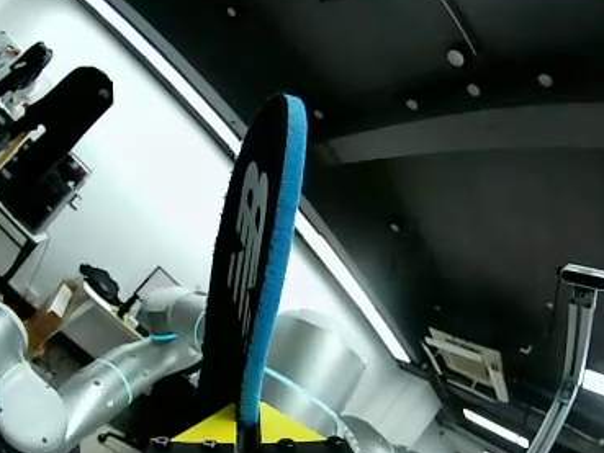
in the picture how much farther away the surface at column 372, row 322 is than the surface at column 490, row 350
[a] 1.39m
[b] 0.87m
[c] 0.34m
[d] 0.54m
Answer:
a
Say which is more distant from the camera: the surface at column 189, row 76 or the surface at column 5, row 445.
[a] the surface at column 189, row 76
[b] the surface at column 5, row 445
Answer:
a
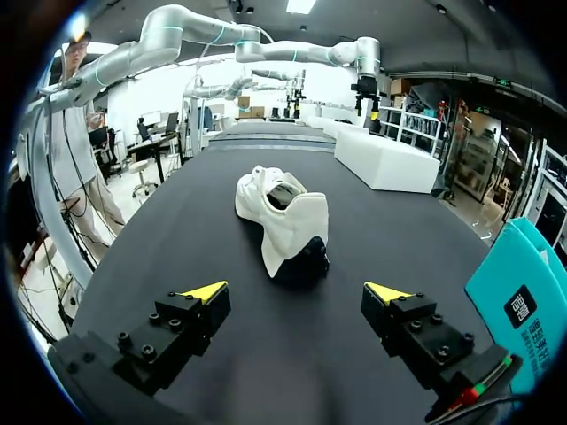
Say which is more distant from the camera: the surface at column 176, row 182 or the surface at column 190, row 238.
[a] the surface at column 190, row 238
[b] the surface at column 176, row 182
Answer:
b
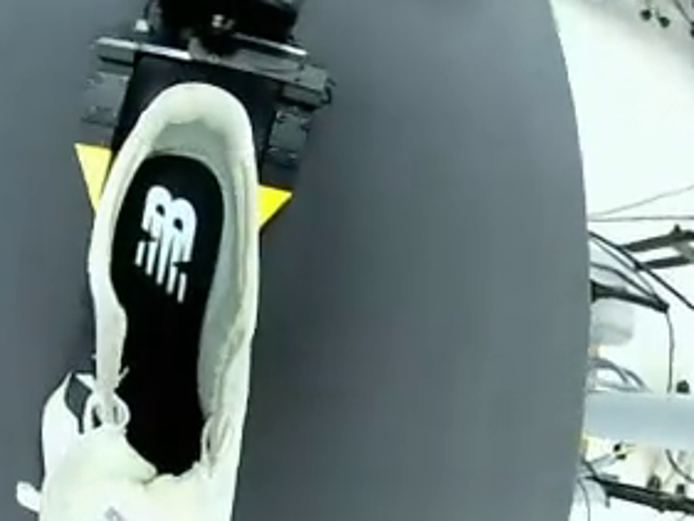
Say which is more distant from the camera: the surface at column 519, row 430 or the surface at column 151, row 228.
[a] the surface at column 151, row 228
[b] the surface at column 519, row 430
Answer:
b
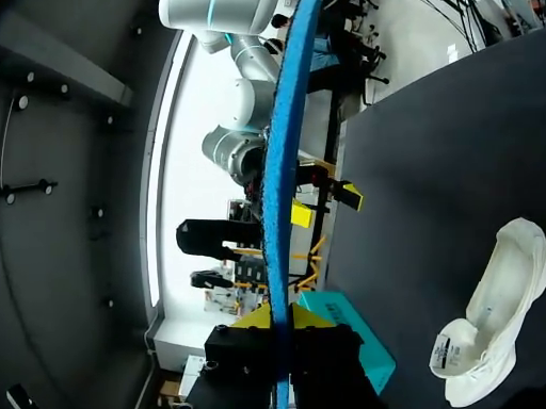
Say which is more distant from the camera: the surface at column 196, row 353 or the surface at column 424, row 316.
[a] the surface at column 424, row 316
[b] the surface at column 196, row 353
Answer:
b
